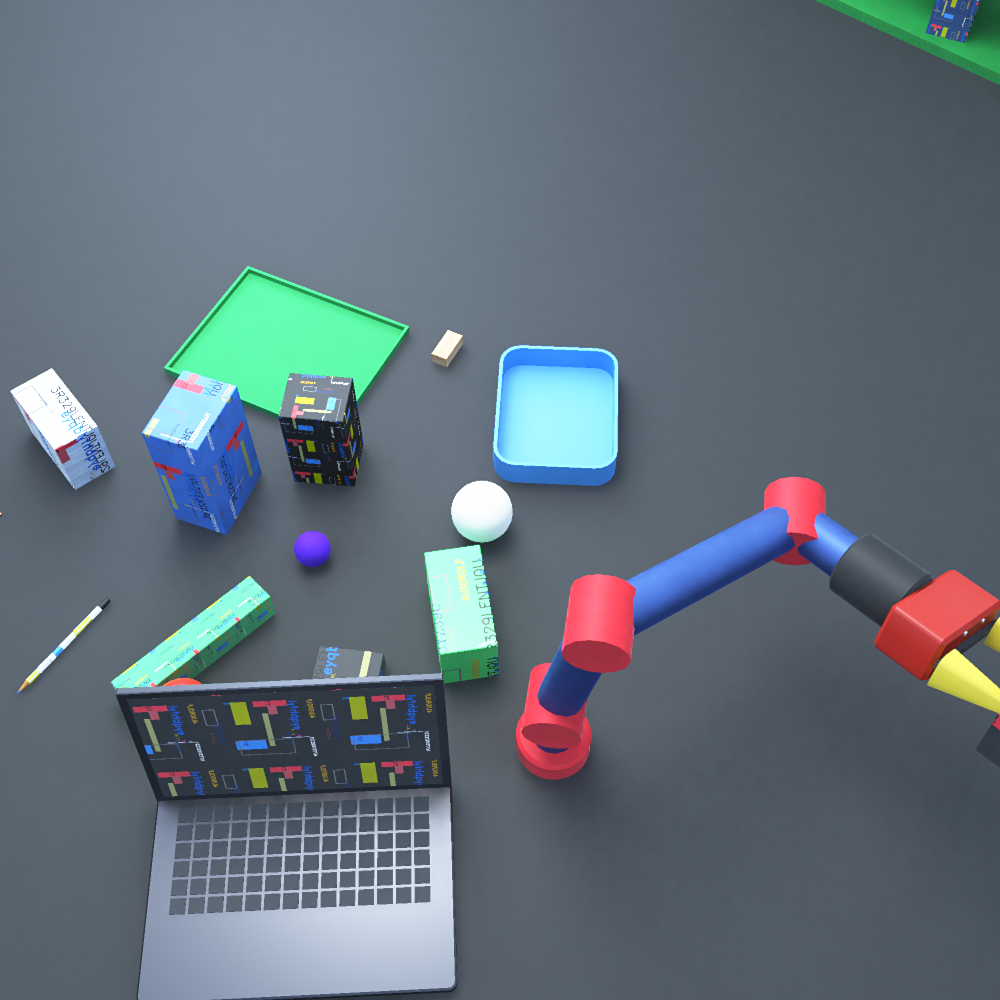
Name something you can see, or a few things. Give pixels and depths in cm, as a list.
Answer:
- box (63, 428): 152.1 cm

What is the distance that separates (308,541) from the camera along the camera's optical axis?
1.480 m

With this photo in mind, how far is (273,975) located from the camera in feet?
4.063

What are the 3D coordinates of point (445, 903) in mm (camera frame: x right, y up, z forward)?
(-55, -407, 1276)

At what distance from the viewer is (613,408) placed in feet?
5.298

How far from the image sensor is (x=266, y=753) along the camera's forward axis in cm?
128.3

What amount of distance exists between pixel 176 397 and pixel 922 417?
0.932 meters

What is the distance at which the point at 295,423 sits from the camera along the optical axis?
147.7 centimetres

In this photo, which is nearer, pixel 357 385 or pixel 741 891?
pixel 741 891

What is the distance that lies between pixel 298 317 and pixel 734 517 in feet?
2.132

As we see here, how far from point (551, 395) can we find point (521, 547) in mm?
234

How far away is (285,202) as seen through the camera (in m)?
1.857

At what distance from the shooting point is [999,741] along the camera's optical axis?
113.7cm

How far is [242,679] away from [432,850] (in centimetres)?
29.9

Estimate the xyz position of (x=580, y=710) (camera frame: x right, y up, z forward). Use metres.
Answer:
(0.081, -0.212, 1.276)

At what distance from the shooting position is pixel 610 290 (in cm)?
175.6

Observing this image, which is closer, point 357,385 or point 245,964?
point 245,964

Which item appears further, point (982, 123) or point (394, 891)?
point (982, 123)
